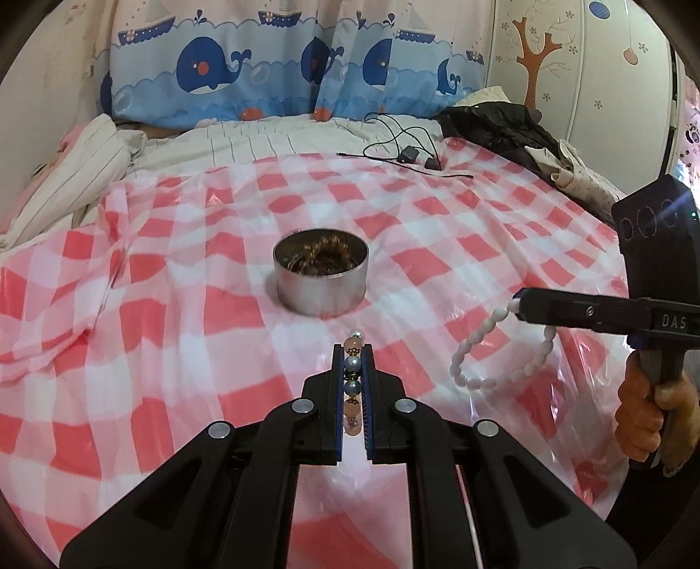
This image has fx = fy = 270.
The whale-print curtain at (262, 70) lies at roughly 75.1 centimeters from the camera.
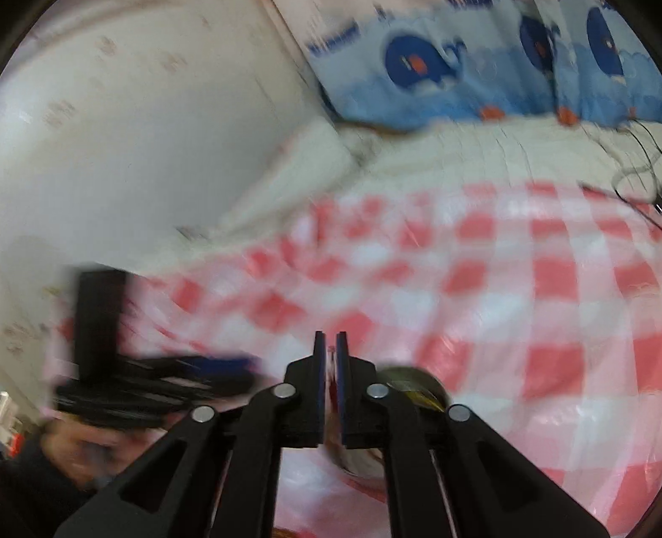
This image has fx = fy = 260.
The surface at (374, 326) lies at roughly 28.1 centimeters from the camera.
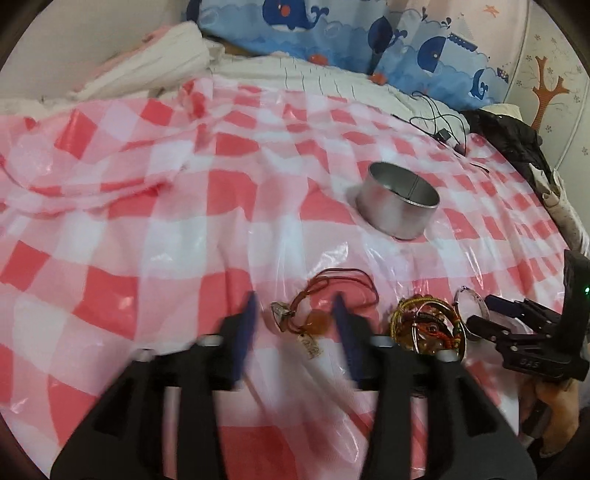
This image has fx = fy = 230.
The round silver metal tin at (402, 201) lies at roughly 21.6 centimeters from the camera.
